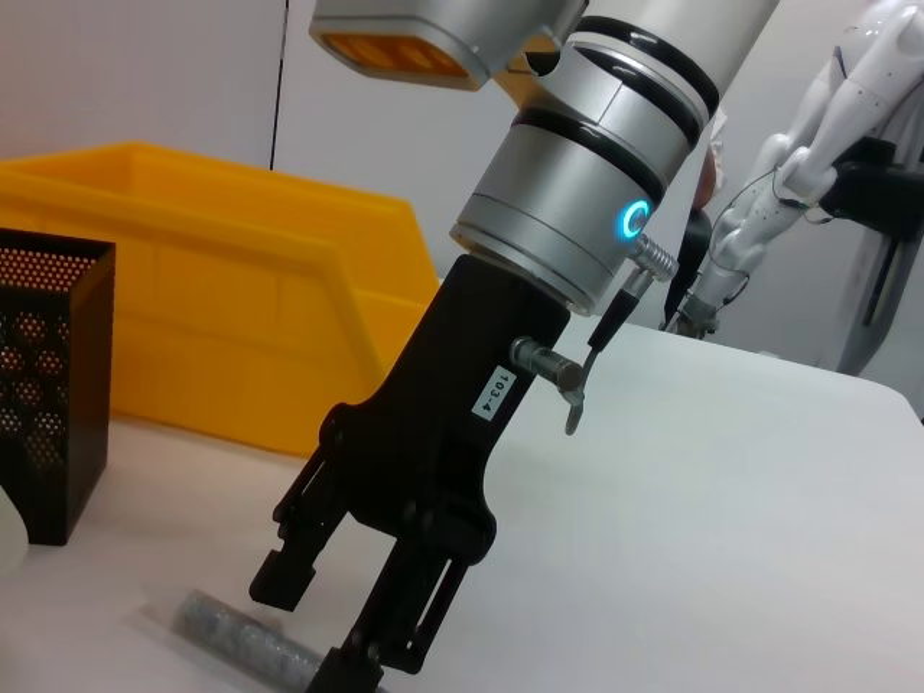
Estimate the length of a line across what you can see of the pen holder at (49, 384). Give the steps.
Actual size ~ 13.0 cm
Edges: (57, 237), (57, 545)
Size in the image = 545 - 237 = 308 px
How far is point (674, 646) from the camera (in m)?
0.371
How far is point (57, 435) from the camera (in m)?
0.343
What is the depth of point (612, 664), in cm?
35.3
